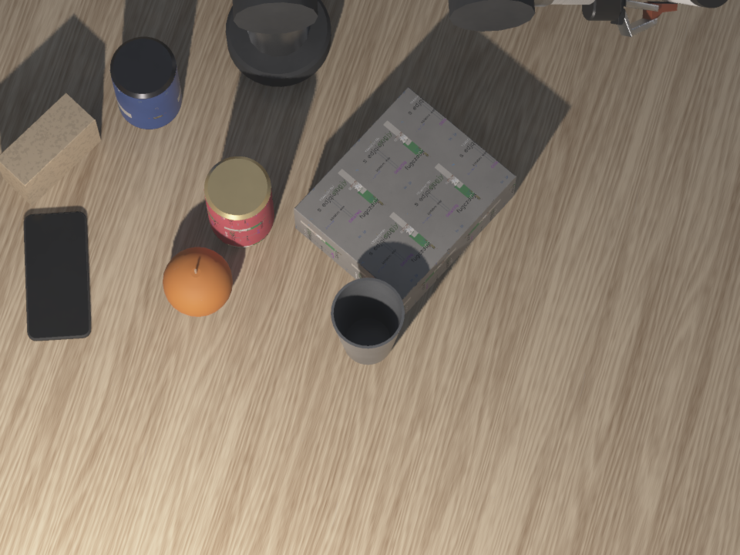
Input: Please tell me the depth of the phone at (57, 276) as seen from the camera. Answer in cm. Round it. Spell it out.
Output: Three hundred thirty-three centimetres.
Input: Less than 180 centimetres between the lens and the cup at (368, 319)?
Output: No.
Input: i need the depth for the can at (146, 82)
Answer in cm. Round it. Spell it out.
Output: Three hundred twenty-nine centimetres.
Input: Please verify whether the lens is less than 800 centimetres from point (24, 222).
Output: Yes.
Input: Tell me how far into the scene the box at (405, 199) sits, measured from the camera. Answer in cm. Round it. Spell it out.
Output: Three hundred twenty-nine centimetres.
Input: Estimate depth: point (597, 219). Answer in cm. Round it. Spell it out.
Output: Three hundred thirty-six centimetres.
